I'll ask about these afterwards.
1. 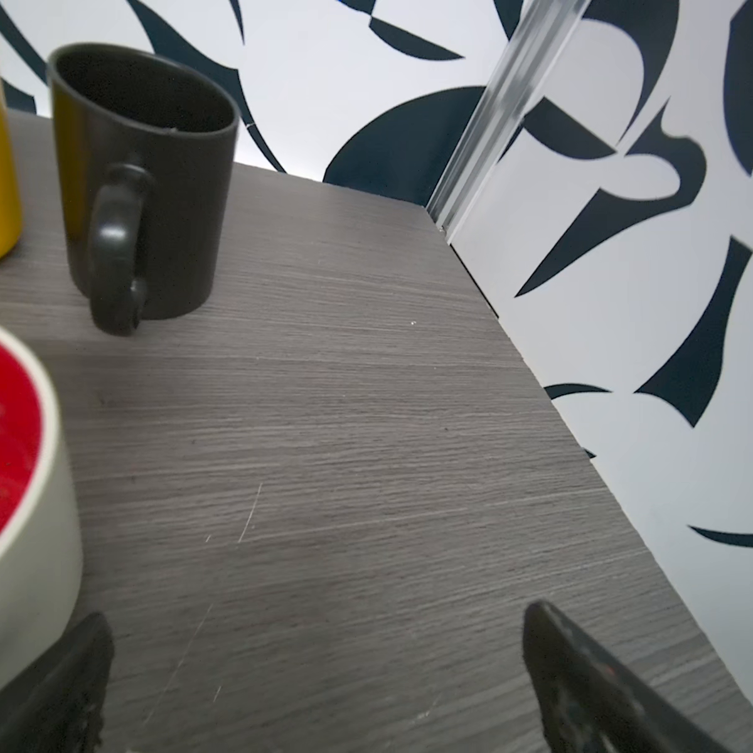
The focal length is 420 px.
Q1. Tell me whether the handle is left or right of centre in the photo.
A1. left

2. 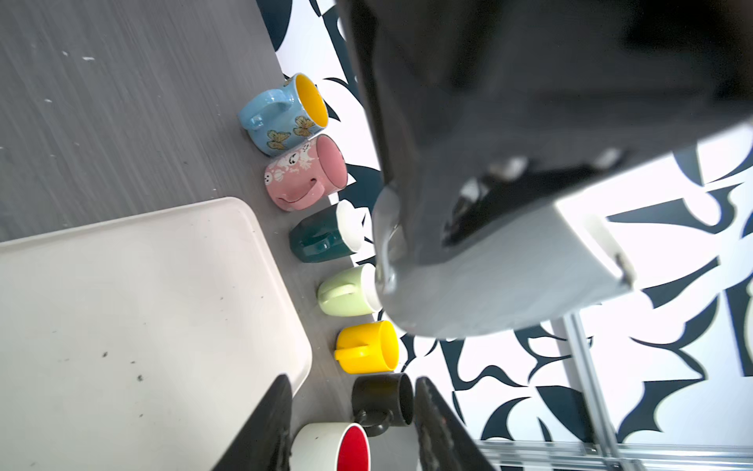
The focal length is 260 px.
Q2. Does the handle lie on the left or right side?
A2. left

